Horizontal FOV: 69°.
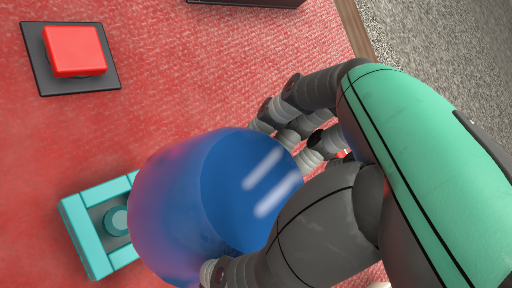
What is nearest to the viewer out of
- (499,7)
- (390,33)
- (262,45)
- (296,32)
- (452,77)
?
(262,45)

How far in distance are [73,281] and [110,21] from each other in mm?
311

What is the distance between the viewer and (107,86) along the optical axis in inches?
17.33

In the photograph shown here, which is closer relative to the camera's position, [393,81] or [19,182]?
[393,81]

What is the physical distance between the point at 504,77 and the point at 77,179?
445.6 centimetres

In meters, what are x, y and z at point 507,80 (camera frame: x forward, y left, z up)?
(3.847, -2.616, 0.661)

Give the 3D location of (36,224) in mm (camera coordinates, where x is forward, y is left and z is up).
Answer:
(363, 216, -79)

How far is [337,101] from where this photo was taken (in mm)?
128

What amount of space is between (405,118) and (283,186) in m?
0.10

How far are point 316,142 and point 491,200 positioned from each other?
5.33 inches

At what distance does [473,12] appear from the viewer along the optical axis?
3.85 m

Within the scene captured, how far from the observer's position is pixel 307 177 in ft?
1.95

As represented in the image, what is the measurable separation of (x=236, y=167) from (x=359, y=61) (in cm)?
7.8

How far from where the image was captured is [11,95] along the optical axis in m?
0.38

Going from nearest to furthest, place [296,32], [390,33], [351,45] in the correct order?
1. [296,32]
2. [351,45]
3. [390,33]

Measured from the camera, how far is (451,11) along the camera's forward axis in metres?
3.50

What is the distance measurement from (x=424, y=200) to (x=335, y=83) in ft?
0.24

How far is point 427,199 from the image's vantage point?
8.0 cm

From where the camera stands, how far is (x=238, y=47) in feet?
1.93

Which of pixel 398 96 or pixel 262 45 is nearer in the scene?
pixel 398 96

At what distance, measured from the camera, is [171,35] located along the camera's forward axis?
52.1cm

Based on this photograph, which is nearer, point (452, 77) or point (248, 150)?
point (248, 150)

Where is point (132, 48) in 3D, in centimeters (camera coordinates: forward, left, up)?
(47.9, 16.0, 12.4)
